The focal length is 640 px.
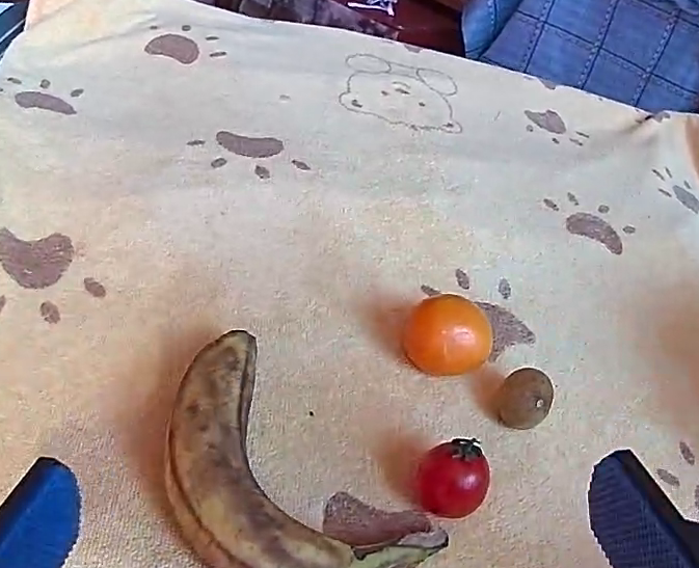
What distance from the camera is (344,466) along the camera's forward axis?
0.817 ft

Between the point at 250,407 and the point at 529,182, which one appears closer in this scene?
the point at 250,407

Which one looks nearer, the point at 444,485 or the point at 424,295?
the point at 444,485

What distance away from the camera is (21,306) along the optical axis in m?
0.259

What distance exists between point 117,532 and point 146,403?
2.29 inches

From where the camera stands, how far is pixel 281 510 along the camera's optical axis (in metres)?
0.209

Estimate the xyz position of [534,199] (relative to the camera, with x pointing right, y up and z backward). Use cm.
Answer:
(13.0, 5.9, -43.5)

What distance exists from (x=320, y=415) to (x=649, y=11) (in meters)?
1.151

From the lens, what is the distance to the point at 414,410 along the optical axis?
0.917 ft

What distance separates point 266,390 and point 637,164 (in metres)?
0.417

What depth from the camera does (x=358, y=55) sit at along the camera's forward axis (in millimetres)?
529

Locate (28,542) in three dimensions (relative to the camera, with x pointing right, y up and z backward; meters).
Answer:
(-0.050, -0.041, -0.086)

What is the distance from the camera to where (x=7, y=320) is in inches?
9.89

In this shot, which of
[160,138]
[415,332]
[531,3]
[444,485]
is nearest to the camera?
[444,485]

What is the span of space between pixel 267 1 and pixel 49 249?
148.0 centimetres

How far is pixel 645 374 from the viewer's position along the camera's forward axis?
1.110 ft

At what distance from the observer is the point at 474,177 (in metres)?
0.433
